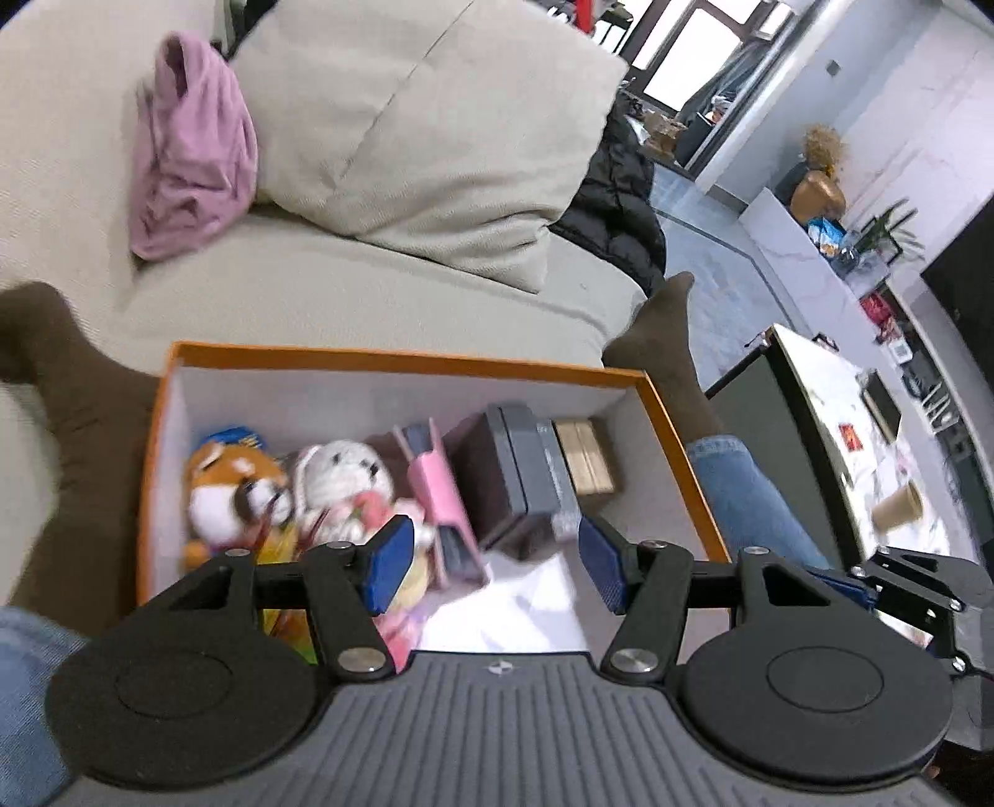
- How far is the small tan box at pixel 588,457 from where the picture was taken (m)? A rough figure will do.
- ~0.32 metres.
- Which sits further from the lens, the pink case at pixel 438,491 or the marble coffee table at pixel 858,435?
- The marble coffee table.
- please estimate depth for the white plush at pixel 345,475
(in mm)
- ~238 millimetres.
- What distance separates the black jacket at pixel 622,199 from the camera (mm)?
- ~581 millimetres.
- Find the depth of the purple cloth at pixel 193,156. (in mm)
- ~278 millimetres.
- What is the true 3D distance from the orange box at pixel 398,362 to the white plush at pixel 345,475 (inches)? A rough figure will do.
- ~3 inches.
